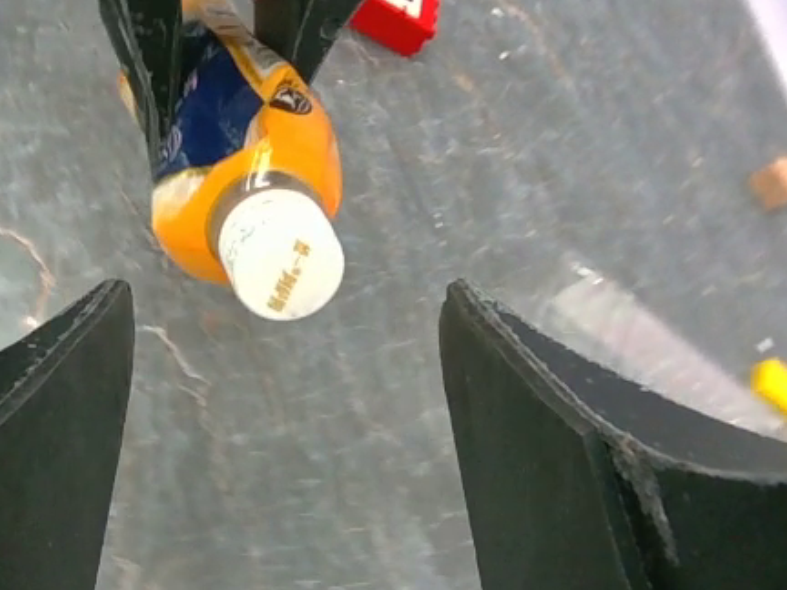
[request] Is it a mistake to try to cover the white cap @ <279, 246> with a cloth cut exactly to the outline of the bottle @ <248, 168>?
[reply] no
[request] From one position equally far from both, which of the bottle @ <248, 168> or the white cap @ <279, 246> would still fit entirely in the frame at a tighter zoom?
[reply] the white cap
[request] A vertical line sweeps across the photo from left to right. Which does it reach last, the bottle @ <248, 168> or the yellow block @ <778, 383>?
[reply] the yellow block
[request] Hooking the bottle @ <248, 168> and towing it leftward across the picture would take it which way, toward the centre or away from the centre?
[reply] away from the centre
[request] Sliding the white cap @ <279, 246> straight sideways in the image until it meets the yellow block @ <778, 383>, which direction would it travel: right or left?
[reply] right
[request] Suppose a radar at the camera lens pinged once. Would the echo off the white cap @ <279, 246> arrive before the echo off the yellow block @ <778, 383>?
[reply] yes
